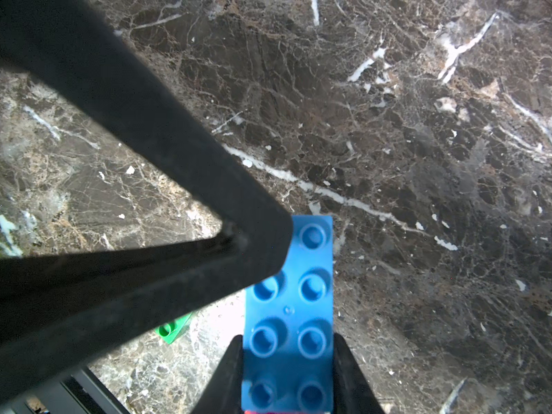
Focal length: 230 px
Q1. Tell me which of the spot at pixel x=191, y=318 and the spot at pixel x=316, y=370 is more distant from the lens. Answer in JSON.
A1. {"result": "spot at pixel x=191, y=318"}

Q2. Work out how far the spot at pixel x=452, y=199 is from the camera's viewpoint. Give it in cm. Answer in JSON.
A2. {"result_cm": 17.4}

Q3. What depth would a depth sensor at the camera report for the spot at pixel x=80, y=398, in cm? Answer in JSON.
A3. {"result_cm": 18.2}

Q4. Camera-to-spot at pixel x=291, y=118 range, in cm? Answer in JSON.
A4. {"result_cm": 19.4}

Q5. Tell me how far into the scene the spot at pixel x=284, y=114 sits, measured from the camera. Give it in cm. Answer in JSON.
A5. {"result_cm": 19.5}

